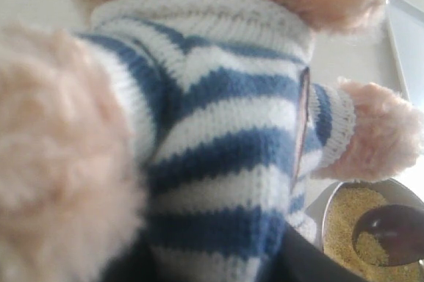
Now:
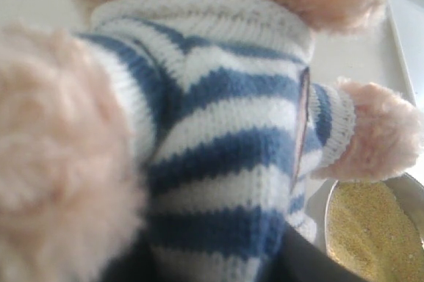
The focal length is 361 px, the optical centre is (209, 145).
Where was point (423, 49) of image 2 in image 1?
[421, 62]
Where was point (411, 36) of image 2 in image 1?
[410, 49]
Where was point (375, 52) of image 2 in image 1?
[373, 64]
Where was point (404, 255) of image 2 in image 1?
[399, 266]
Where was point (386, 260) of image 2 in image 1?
[381, 270]
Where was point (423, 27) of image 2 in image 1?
[422, 40]
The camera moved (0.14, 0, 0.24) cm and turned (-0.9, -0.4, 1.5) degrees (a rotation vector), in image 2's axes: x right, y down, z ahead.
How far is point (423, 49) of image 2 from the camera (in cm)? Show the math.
Same point in image 1: (421, 62)
Lens distortion: small
Corrected for the turn = (421, 62) rotated by (0.9, 0.4, -1.5) degrees = (423, 50)
Parallax in y = 50 − 49 = 1 px, too small to triangulate
Depth ≈ 51.9 cm
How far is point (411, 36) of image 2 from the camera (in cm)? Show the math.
Same point in image 1: (410, 49)
Lens distortion: small
Corrected for the turn = (410, 49) rotated by (0.9, 0.4, -1.5) degrees = (412, 37)
Parallax in x = 412 − 411 = 1 px, too small to triangulate
Depth ≈ 52.1 cm
